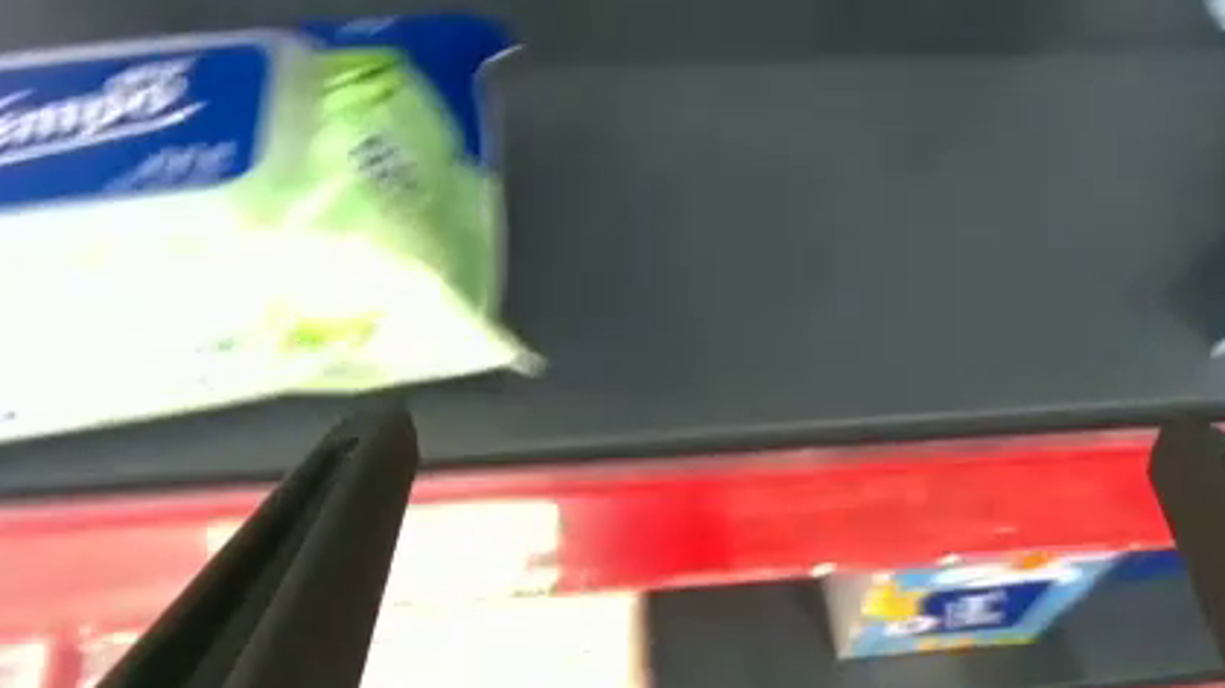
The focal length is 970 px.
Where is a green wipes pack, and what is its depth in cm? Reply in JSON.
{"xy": [153, 225], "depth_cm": 20.9}
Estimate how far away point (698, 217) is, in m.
0.29
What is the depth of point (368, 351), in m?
0.23
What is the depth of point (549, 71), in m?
0.31
